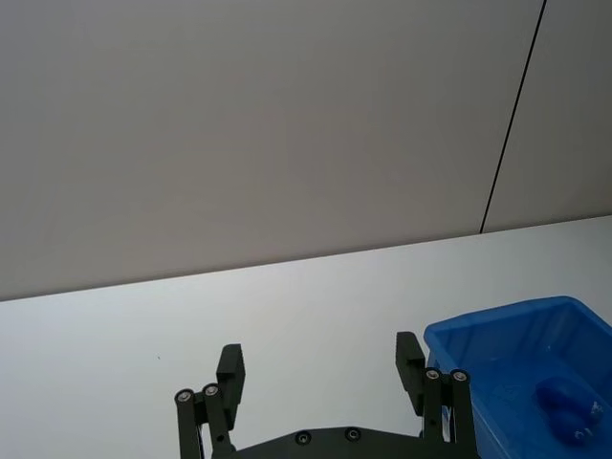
From where this photo was taken, how far away is the surface at (x=96, y=103) (metres)?
Answer:
0.392
Checking: how far is the surface at (x=234, y=165) from my camera right now (metres)?
Answer:
0.467
distance camera the surface at (x=524, y=258)
Report lengths in metres.
Answer:
0.563
How far does the surface at (x=510, y=48) sit from the surface at (x=234, y=165) (metres)?
Answer:
0.380
So is the surface at (x=597, y=386) further from the camera than 0.15 m, would you say? (yes/no)
Answer:
yes
how far apart the surface at (x=143, y=227) and the surface at (x=597, y=386)
Report lengths in metres.
Answer:
0.530
What is the direct line distance between the surface at (x=524, y=258) and the surface at (x=96, y=103) (metres)?
Answer:
0.601
How far away from the viewer does the surface at (x=510, y=48) sit (metres)?
Answer:
0.475
